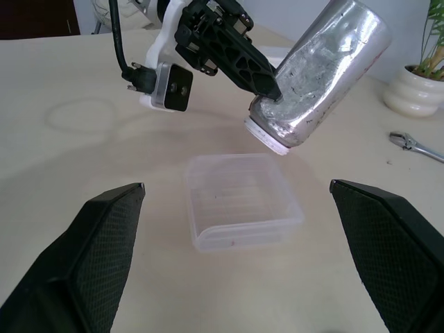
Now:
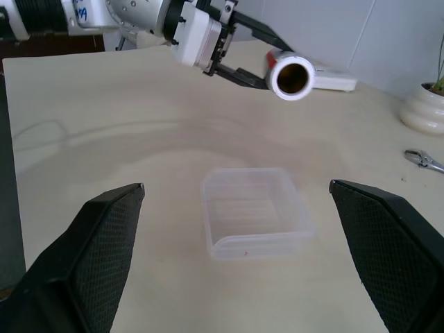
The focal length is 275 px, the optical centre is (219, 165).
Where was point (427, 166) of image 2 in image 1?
[411, 148]
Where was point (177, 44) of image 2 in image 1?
moved
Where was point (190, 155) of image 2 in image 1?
[172, 142]
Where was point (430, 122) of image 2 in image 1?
[413, 105]
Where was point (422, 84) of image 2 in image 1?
[406, 67]
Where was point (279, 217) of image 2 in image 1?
[266, 204]
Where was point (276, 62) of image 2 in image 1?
moved
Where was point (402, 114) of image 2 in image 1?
[386, 97]
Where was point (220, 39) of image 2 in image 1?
moved
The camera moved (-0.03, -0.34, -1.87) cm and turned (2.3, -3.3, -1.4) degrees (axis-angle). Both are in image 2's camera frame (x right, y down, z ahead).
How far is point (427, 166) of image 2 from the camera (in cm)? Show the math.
Match in image 1: (411, 148)
Lens distortion: small
Corrected for the turn = (411, 148) rotated by (-2.3, 3.3, 1.4) degrees = (436, 164)
Shift in x = 436 - 427 = 9 px, too small to triangulate
Estimated depth ~ 46.1 cm
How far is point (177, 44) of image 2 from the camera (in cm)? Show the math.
Match in image 1: it moved, so can't triangulate
Estimated depth ~ 27.0 cm
